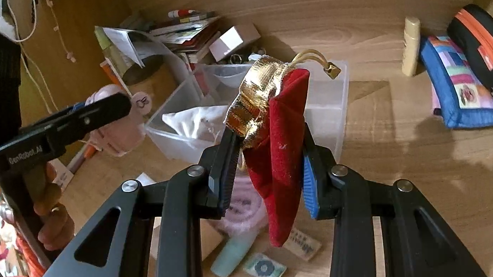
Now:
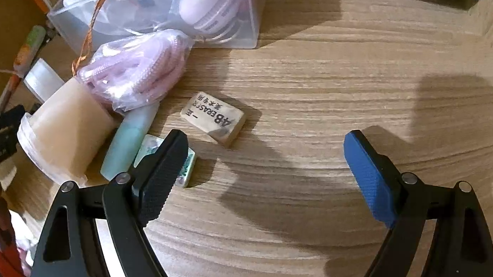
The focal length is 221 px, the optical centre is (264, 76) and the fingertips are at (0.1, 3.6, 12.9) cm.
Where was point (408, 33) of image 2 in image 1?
[445, 171]
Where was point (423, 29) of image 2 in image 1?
[458, 163]
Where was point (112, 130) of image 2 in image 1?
[220, 242]
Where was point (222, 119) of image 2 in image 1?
[307, 247]
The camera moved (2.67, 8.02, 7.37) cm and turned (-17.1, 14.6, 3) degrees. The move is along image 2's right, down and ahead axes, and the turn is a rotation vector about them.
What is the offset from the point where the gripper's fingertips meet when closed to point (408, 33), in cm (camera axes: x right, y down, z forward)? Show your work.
Match in image 1: (445, 171)
Lens distortion: too large to triangulate
Depth: about 17.4 cm
Right of the camera: about 13.7 cm
Down from the camera: about -4.0 cm
From the fingertips = (right, down, depth) - fingertips = (13.7, -4.0, 17.4) - (0.1, 3.6, 12.9) = (13.6, -7.6, 4.5) cm
If I closed now, would that point be between the fingertips? no
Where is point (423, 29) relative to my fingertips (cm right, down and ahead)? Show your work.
Match in image 1: (458, 163)
Lens distortion: too large to triangulate
Depth: about 17.5 cm
Right of the camera: about 16.0 cm
Down from the camera: about -4.7 cm
From the fingertips = (right, down, depth) - fingertips = (16.0, -4.7, 17.5) - (0.1, 3.6, 12.9) = (15.9, -8.3, 4.6) cm
If I closed now, would that point be between the fingertips? no
